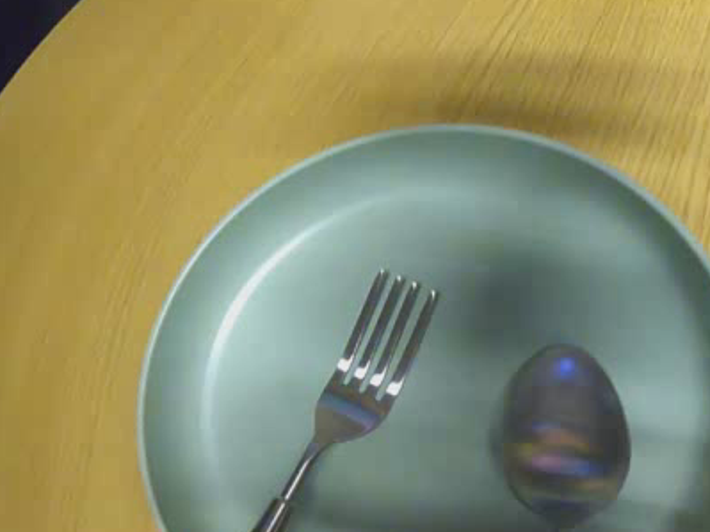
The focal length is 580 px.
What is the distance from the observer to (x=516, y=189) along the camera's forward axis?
0.654 ft

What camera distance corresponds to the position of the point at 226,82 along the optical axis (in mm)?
310

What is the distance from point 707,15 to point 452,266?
0.19 m

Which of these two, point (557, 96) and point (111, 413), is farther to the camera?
point (111, 413)

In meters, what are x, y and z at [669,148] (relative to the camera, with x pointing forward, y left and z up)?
(0.201, -0.117, 0.057)

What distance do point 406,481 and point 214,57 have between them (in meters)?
0.29

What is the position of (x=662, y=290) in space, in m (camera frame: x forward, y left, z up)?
(0.167, -0.097, -0.007)

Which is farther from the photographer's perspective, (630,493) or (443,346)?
(443,346)

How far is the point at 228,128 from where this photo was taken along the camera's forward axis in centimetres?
29.1

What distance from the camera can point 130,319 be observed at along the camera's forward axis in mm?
268

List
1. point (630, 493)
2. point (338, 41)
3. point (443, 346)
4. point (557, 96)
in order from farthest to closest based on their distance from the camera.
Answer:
1. point (338, 41)
2. point (557, 96)
3. point (443, 346)
4. point (630, 493)

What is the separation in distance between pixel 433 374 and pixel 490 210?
69 mm

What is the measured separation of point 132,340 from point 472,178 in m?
0.17

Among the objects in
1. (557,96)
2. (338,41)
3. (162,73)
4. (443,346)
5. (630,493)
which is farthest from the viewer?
(162,73)

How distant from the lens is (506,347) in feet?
0.62

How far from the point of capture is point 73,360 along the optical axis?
0.908 ft

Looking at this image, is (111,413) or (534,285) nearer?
(534,285)

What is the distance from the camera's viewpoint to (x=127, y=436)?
0.24 meters

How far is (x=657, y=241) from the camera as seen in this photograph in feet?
0.54

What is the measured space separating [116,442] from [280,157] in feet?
0.54

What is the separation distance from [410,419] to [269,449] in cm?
5.6

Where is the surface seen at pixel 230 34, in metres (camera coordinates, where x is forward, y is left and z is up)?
(0.333, 0.090, 0.163)

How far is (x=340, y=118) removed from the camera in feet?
0.87
